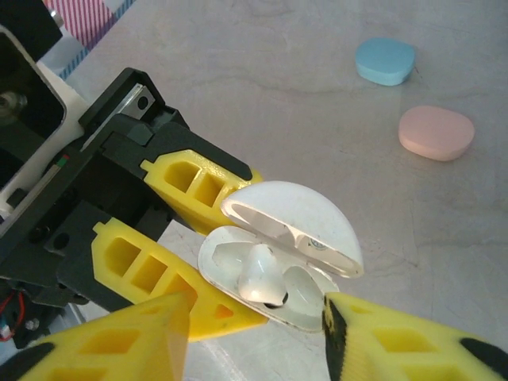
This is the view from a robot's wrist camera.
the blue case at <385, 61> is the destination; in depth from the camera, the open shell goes farther
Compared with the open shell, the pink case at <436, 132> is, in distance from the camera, farther.
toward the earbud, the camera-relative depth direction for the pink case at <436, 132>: closer
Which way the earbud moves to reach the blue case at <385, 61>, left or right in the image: right.
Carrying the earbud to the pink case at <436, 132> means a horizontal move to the right in the frame.
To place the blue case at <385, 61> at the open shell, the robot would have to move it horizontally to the left in the image.
